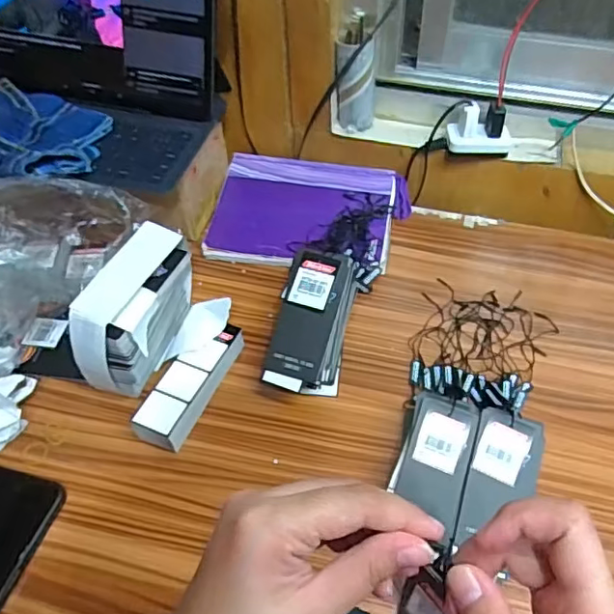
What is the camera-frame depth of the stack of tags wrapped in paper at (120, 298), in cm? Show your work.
Edges: (175, 231), (88, 384)
True size across the view ≈ 16.0 cm
Apparent size = √((175 - 88)² + (384 - 231)²) = 176 px
Focal length ≈ 560 px
Distance = focal length × true size / apparent size = 560 × 16.0 / 176 = 50.9 cm
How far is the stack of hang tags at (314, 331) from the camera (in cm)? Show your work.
Edges: (323, 251), (297, 393)
True size across the view ≈ 13.4 cm
Apparent size = √((323 - 297)² + (393 - 251)²) = 144 px
Distance = focal length × true size / apparent size = 560 × 13.4 / 144 = 52.1 cm
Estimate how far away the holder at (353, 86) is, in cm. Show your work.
Edges: (355, 45), (355, 132)
True size across the view ≈ 9.9 cm
Apparent size = 132 - 45 = 87 px
Distance = focal length × true size / apparent size = 560 × 9.9 / 87 = 63.7 cm
